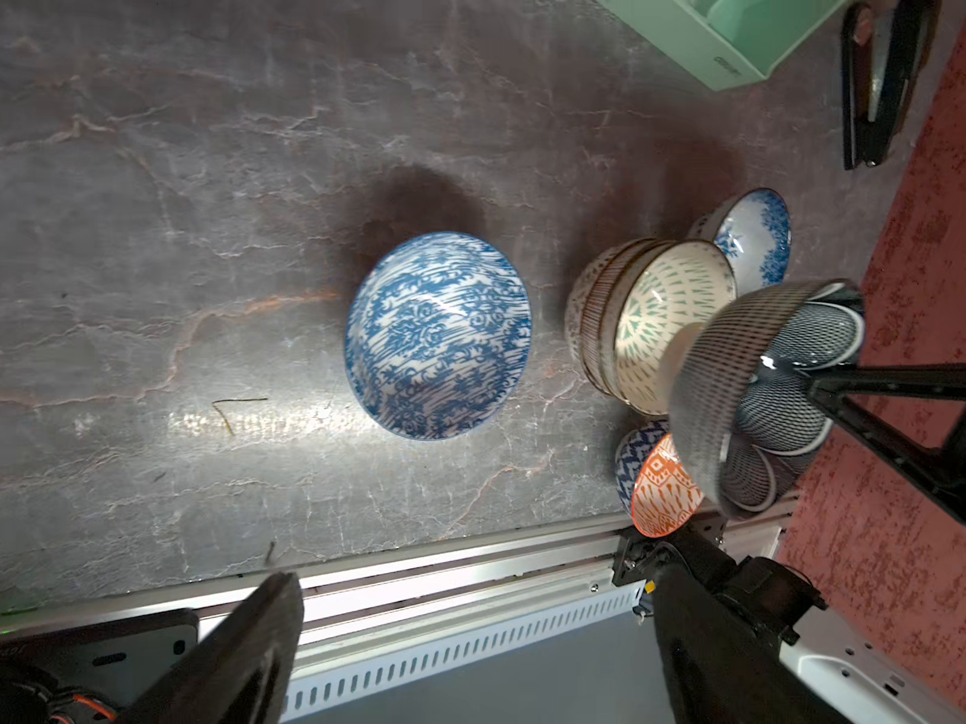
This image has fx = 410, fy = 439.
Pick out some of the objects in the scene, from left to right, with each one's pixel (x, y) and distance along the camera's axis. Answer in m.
1. blue and white bowl: [438, 334]; 0.287 m
2. blue and white bowl: [633, 451]; 0.379 m
3. beige patterned bowl: [689, 282]; 0.306 m
4. blue and white bowl: [752, 229]; 0.379 m

